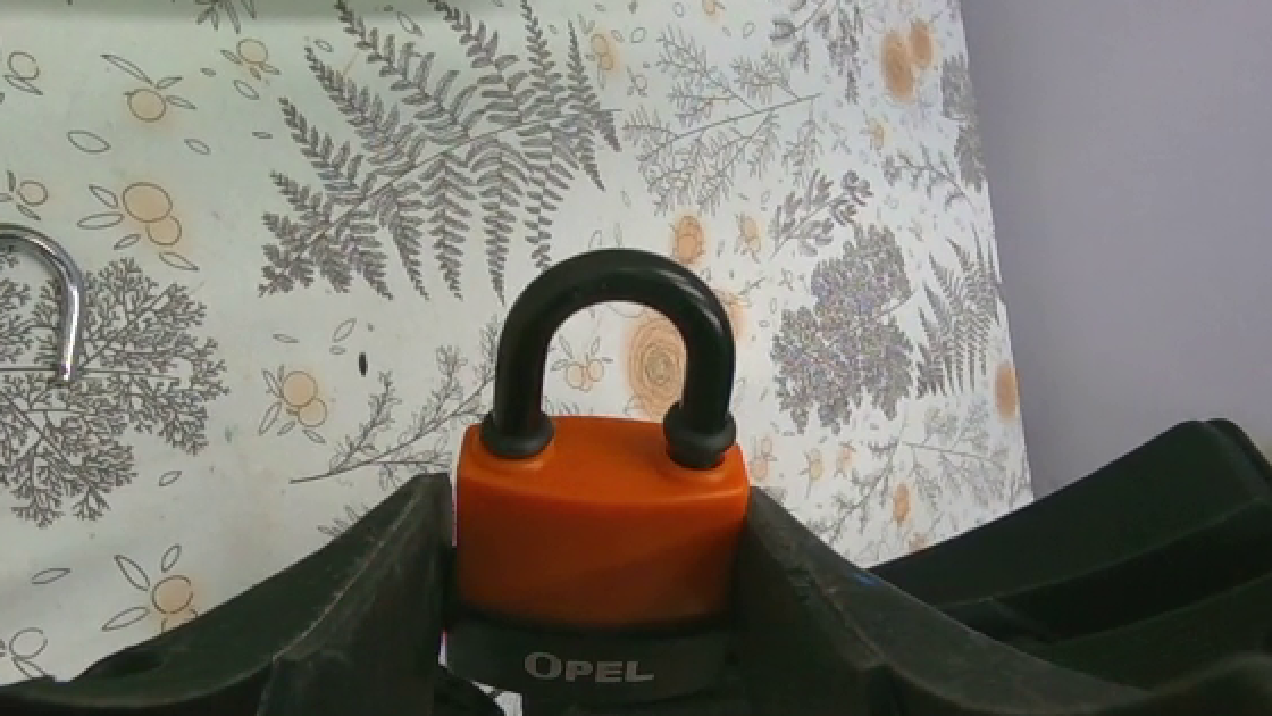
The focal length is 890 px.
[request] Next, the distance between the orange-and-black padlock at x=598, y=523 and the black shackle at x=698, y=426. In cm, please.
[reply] 1.9 centimeters
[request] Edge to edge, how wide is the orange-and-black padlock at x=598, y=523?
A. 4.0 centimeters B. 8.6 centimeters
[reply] A
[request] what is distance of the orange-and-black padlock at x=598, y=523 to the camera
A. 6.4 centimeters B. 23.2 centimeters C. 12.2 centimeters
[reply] C
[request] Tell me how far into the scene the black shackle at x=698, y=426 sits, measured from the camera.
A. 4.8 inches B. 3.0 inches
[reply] A
